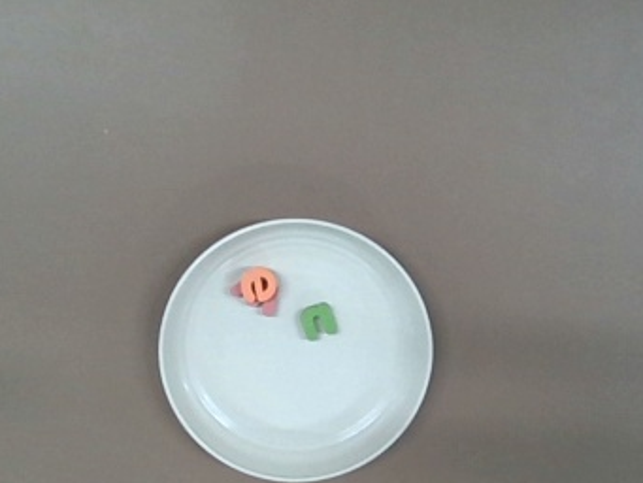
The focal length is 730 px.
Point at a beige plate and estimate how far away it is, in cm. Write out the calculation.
Pixel: (298, 412)
Endpoints: (200, 255), (391, 446)
Size in pixels = √((391 - 200)² + (446 - 255)²) = 270 px
Actual size ≈ 19.9 cm
Distance from the camera = focal length · actual size / size in pixels = 730 · 19.9 / 270 = 53.8 cm
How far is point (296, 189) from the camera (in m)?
0.525
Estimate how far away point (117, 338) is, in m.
0.550
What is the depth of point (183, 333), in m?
0.538
